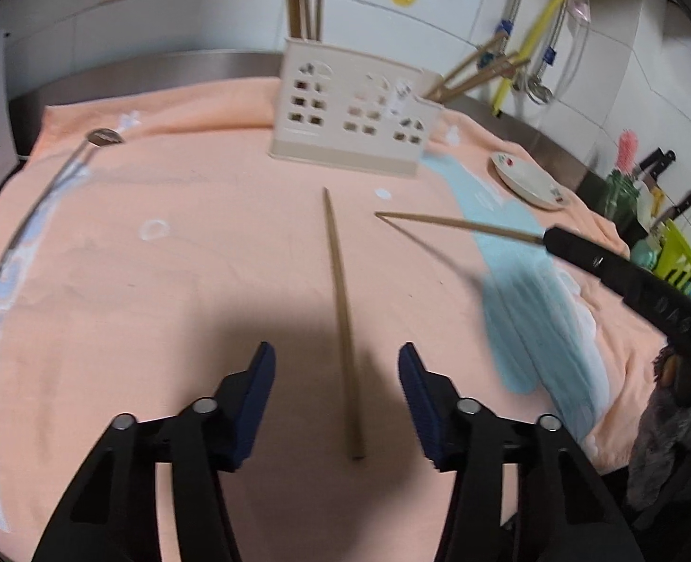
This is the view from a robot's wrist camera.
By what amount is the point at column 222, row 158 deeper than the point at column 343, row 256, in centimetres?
I'd say 5.9 cm.
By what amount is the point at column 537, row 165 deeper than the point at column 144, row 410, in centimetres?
I'd say 40.7 cm.
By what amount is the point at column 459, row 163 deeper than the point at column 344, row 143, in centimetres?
I'd say 15.9 cm.
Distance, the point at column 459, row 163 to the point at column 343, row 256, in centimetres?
Looks like 37.2 cm.
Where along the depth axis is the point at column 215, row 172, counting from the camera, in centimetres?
Roughly 26.3 cm from the viewpoint.
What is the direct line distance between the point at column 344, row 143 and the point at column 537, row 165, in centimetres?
Looks like 50.0 cm.
